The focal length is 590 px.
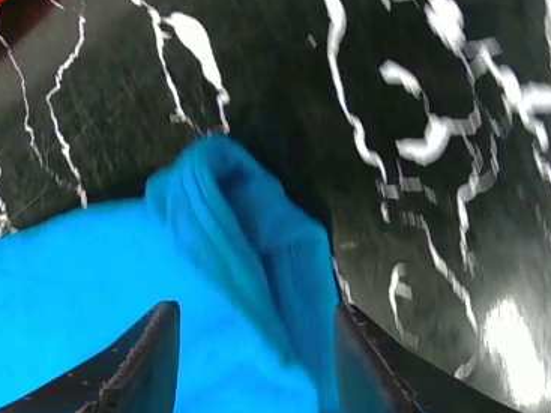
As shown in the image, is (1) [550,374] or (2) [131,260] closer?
(1) [550,374]

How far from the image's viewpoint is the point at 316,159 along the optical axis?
0.617ft

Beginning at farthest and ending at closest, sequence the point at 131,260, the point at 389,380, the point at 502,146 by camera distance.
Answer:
1. the point at 131,260
2. the point at 502,146
3. the point at 389,380

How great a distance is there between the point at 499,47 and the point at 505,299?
76 mm

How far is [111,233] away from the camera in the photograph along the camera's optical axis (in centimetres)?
20.9

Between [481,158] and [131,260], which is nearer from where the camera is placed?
[481,158]

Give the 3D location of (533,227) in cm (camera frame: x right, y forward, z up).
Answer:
(7.7, 17.6, -0.6)

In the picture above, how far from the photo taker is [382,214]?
0.19 metres

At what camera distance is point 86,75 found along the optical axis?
0.20 m

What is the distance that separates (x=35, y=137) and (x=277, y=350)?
4.57 inches

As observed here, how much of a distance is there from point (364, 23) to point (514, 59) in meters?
0.04

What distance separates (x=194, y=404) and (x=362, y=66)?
134 mm

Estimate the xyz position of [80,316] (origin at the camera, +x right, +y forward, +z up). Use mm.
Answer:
(-76, 225, -43)

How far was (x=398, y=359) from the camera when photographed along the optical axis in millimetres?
104

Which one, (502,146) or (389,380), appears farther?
(502,146)

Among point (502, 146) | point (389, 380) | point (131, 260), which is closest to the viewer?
point (389, 380)

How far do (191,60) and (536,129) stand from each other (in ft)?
0.35

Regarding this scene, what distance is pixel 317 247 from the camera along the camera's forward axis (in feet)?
0.63

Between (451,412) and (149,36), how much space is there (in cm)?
15.4

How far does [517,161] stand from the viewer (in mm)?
172

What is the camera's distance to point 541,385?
188 millimetres

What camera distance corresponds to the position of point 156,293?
210mm

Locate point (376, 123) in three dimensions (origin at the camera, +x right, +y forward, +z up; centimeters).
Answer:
(3.0, 18.0, 2.5)
